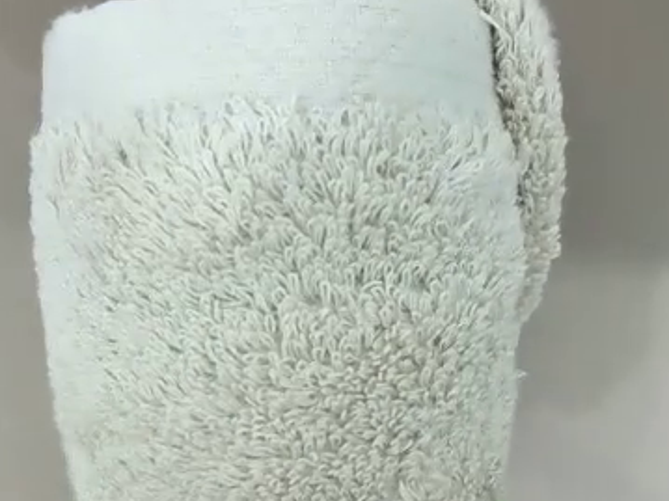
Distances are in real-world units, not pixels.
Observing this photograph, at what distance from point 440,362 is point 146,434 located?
0.039 metres

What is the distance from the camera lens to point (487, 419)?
8.8 centimetres

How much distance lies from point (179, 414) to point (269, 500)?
0.053 ft

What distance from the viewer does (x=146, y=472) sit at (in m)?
0.085

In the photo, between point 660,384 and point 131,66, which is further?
point 660,384

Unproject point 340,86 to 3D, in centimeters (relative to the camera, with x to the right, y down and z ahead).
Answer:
(0.1, -1.9, 7.8)

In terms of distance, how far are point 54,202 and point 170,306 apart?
2.1cm

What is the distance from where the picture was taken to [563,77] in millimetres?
161

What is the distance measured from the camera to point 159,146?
7.9 cm

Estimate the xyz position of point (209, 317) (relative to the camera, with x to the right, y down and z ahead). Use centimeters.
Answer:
(-1.5, 0.8, 8.1)

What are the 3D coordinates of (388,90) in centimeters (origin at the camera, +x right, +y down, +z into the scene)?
(0.7, -1.9, 7.9)

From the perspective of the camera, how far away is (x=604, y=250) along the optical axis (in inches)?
6.59

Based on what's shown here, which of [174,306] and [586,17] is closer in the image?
[174,306]

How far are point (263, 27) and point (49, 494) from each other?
0.491 feet

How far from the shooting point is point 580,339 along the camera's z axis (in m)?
0.170

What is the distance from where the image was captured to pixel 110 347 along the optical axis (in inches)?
3.27

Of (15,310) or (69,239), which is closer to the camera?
(69,239)

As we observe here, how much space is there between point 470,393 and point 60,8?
5.33 inches

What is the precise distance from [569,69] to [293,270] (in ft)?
0.375

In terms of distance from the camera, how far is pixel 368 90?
79 mm

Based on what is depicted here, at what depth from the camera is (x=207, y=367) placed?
8.1 centimetres
